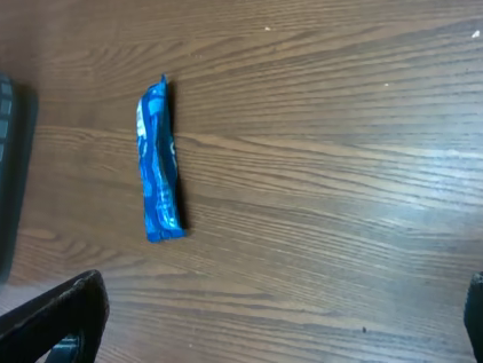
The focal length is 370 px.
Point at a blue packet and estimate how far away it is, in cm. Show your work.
Position in the image: (156, 146)
Edges: (148, 89), (166, 239)
Size in the image = √((166 − 148)² + (239 − 89)²) = 151 px
True size ≈ 18.6 cm
Distance = focal length × true size / size in the image = 370 × 18.6 / 151 = 45.6 cm
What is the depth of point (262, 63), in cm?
42.4
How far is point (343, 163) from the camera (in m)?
0.37
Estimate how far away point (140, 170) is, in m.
0.45
